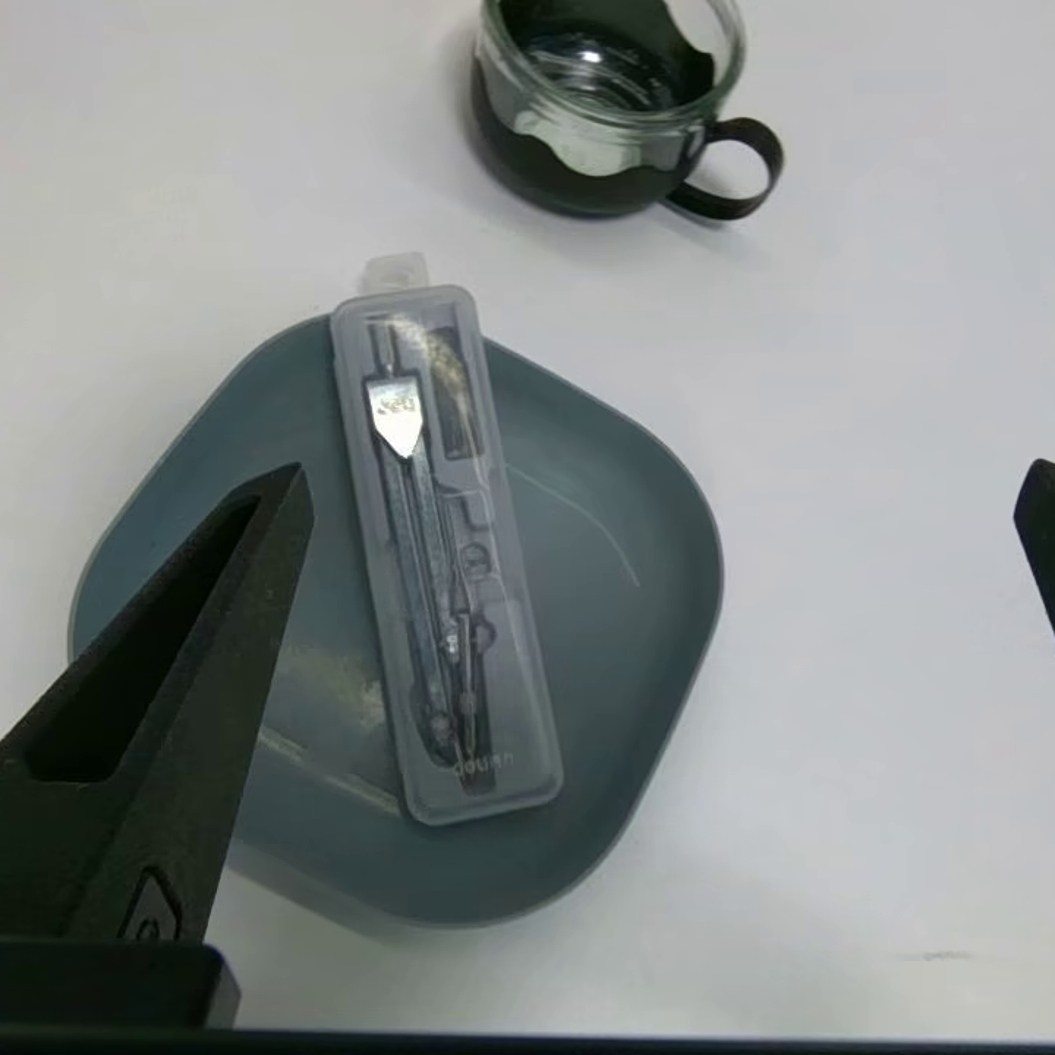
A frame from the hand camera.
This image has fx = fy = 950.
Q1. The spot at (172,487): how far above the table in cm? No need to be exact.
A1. 2 cm

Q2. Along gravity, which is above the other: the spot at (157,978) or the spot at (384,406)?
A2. The spot at (157,978)

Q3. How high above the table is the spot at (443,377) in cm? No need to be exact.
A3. 3 cm

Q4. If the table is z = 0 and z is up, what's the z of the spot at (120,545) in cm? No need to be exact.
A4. 2 cm

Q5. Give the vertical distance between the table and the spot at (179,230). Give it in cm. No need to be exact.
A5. 0 cm

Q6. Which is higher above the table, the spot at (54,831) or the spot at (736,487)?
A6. The spot at (54,831)

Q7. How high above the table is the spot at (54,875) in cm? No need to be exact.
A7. 16 cm

